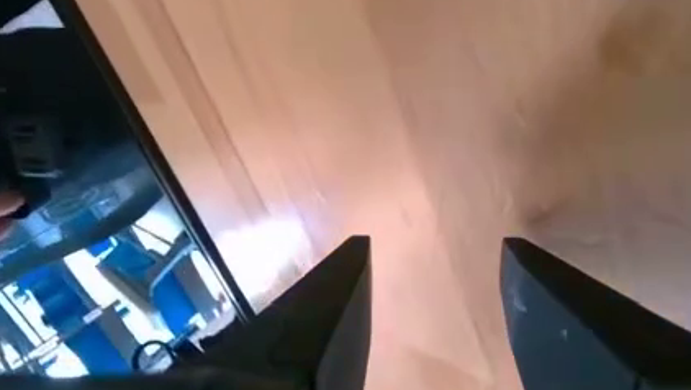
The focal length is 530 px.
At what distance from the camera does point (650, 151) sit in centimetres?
7.1

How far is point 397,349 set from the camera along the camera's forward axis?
18.5cm

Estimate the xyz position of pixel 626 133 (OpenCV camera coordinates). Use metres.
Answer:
(0.041, -0.009, 0.073)

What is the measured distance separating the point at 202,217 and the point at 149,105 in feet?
0.215

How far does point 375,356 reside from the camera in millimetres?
206

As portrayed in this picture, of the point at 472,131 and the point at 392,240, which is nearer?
the point at 472,131

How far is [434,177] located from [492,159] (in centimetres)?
1.8

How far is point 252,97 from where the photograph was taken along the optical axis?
15.7cm

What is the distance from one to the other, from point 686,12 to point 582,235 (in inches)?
1.70

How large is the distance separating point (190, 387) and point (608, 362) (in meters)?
0.051

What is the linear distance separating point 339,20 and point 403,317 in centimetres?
9.6

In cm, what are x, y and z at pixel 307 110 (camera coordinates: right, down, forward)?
(-1.0, -2.2, 13.8)

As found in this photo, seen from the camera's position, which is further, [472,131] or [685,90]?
[472,131]

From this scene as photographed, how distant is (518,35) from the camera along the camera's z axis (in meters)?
0.077

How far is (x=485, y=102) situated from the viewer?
90 mm

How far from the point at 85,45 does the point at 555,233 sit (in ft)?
0.801

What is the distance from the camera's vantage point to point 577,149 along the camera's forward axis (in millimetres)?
81

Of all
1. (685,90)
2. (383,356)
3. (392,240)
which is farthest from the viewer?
(383,356)

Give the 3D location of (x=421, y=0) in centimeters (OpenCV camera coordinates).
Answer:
(1.3, -3.3, 8.8)

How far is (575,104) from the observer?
0.250ft

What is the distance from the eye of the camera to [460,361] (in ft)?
0.502

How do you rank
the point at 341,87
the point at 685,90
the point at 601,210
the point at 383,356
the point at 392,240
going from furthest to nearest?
1. the point at 383,356
2. the point at 392,240
3. the point at 341,87
4. the point at 601,210
5. the point at 685,90
